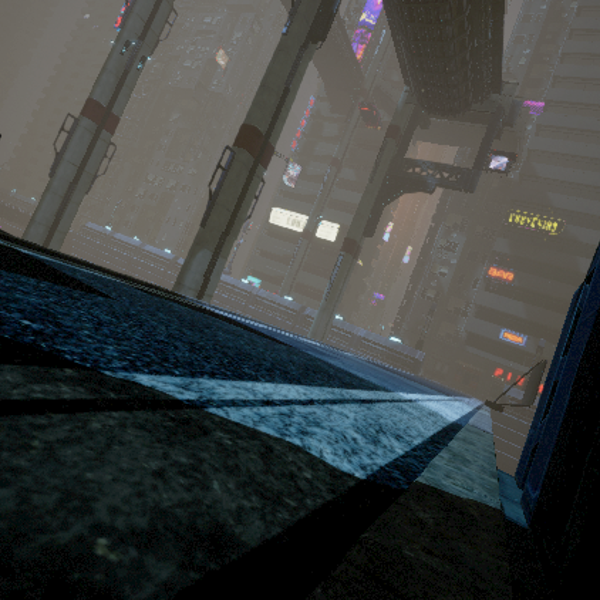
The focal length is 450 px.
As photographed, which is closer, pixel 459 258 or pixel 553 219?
pixel 553 219

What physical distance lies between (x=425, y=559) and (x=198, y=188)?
7537 cm

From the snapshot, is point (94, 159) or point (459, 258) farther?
point (459, 258)

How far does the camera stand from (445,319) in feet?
177

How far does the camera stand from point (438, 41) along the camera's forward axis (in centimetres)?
2228

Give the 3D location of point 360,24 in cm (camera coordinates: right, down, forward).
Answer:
(884, -4027, 6378)

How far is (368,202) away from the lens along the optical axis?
32.6 meters

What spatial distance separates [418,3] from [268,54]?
63262 mm

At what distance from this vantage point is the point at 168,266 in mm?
53905

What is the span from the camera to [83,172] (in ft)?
75.9

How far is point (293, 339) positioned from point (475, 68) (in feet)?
77.4

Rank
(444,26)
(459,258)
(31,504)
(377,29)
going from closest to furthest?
1. (31,504)
2. (444,26)
3. (459,258)
4. (377,29)

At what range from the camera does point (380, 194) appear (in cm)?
3326

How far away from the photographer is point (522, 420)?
39.0 meters

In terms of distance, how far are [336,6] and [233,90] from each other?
60.0 meters

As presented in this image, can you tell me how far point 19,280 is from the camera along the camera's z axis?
7.37 ft

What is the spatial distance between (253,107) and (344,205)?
143 feet

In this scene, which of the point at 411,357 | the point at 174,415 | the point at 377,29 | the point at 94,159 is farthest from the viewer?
the point at 377,29

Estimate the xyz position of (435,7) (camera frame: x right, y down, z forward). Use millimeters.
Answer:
(6217, -13439, 20318)

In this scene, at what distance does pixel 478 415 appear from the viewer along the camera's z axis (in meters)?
8.81

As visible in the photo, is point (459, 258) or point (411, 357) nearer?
point (411, 357)

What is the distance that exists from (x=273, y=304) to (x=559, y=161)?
3376cm

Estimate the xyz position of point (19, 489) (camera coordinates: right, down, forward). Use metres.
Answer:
(-0.39, 0.26, 0.63)
